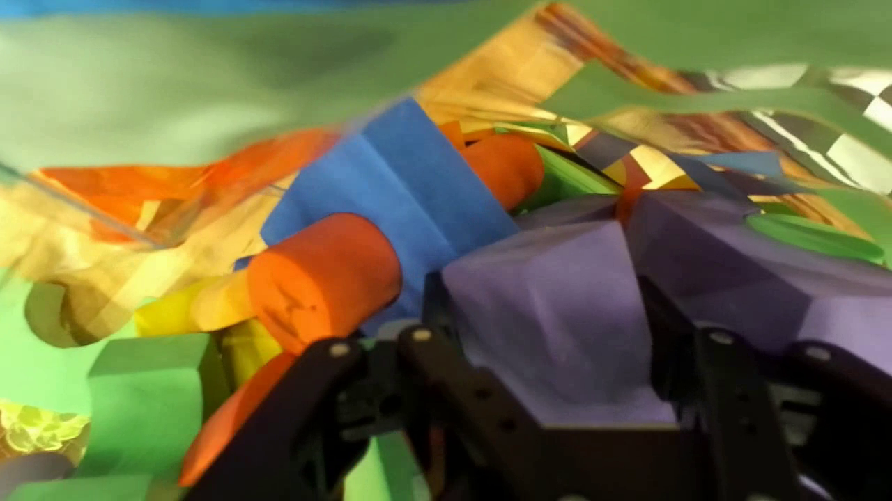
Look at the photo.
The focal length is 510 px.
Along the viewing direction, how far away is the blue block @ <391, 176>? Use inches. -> about 6.7in
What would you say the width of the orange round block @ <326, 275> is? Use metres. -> about 0.050m
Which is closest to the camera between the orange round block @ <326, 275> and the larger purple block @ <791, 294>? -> the larger purple block
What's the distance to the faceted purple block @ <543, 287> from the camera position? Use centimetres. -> about 13.0cm
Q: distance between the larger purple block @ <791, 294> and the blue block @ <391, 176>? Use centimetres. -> about 11.7cm
